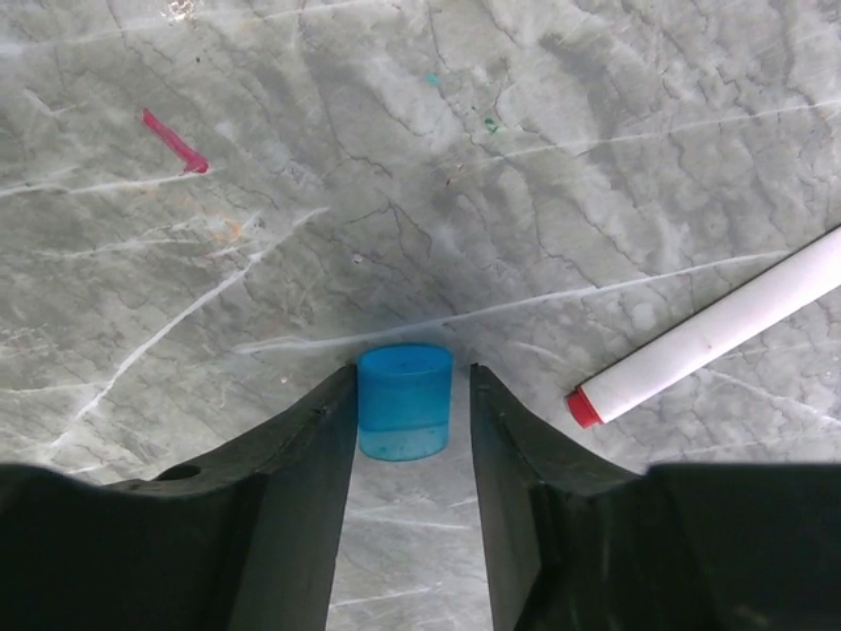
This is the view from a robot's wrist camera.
Query: whats the distance to the red cap from the gripper fingers
[A] 5 cm
[B] 2 cm
[C] 3 cm
Result: A
